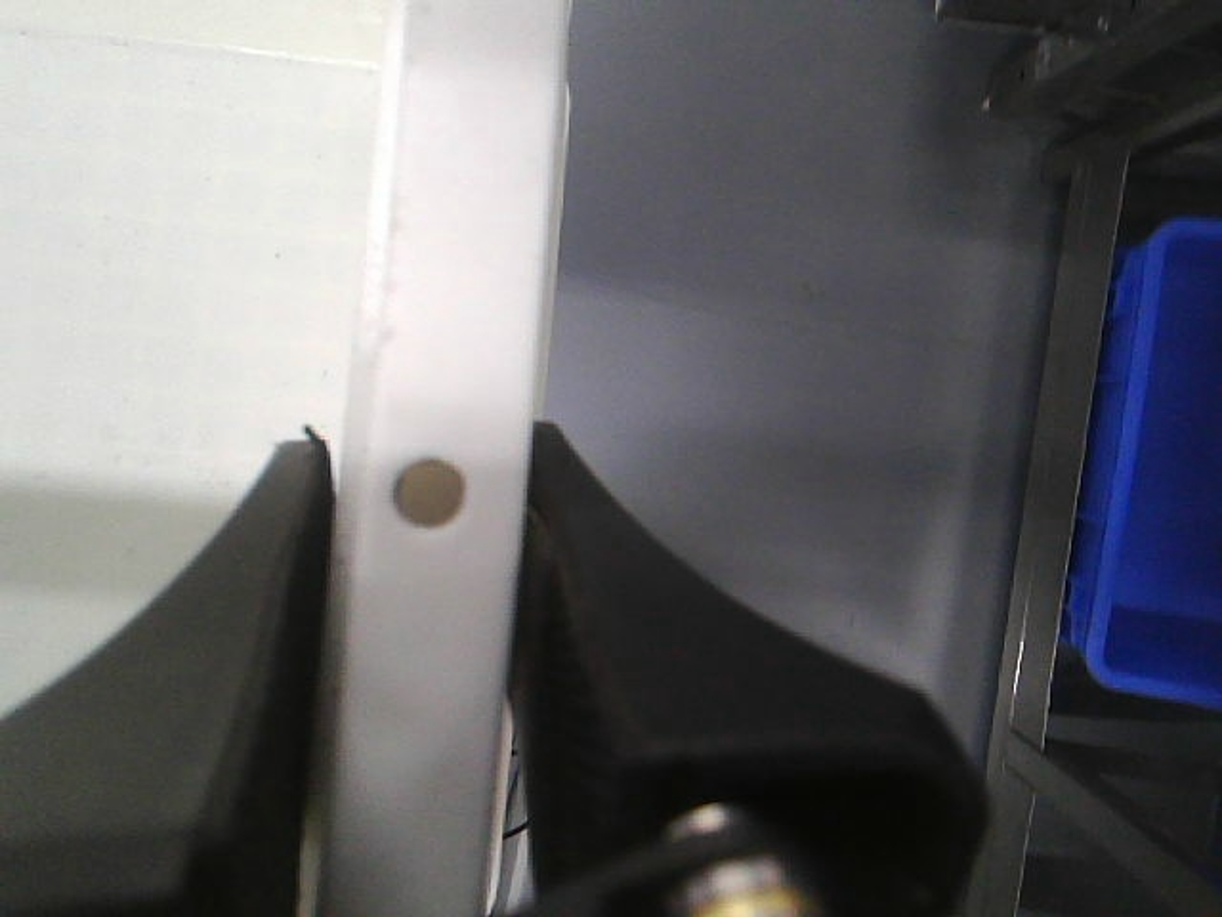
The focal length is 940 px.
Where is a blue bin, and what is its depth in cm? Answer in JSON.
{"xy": [1142, 602], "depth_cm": 101.3}
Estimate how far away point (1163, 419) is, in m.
1.01
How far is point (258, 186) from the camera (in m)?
0.28
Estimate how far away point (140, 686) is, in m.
0.07
